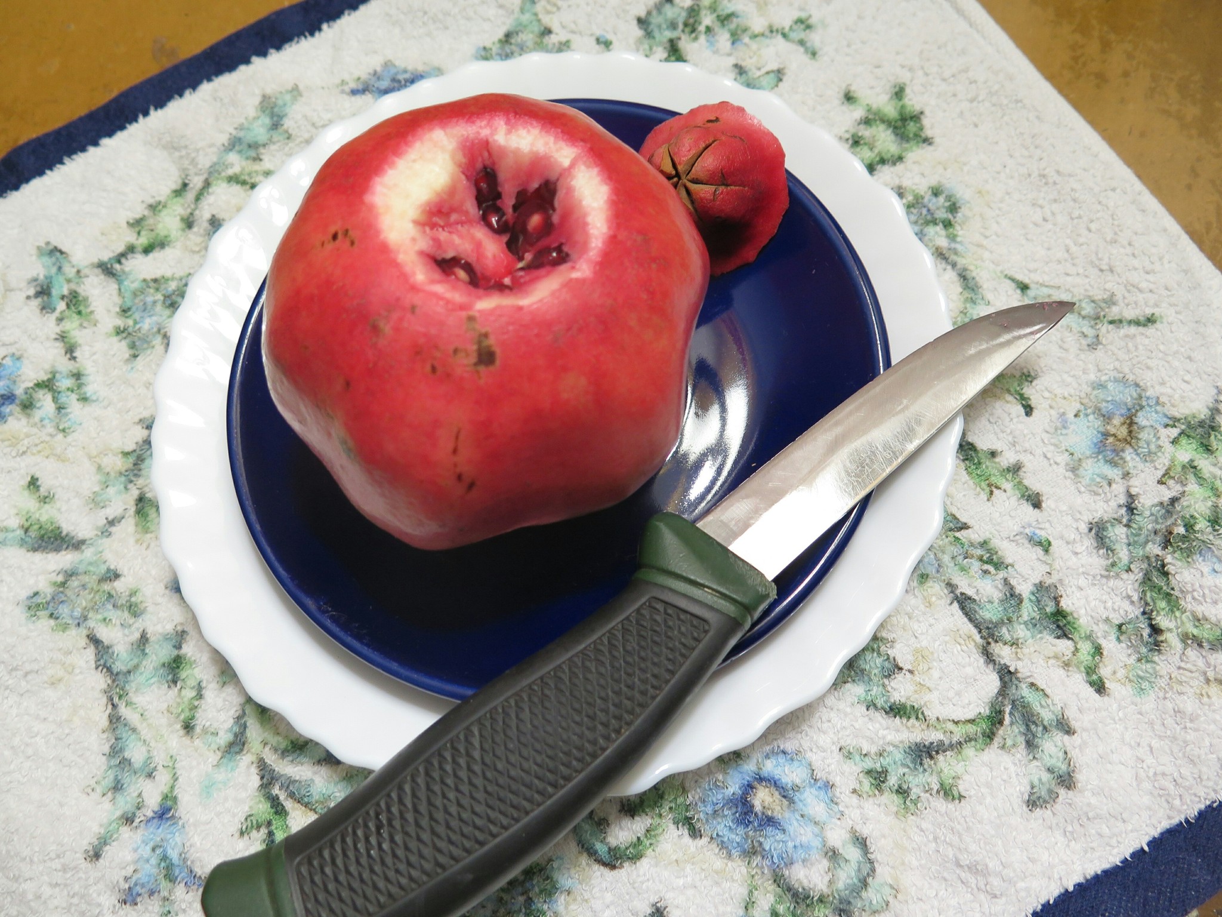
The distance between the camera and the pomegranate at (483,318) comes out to 210 mm.
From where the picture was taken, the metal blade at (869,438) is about 271 mm away.
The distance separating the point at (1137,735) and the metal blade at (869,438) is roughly 111 mm.
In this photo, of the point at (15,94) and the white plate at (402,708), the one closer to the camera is the white plate at (402,708).
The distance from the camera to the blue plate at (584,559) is 275 mm.
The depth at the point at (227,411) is 284 mm.
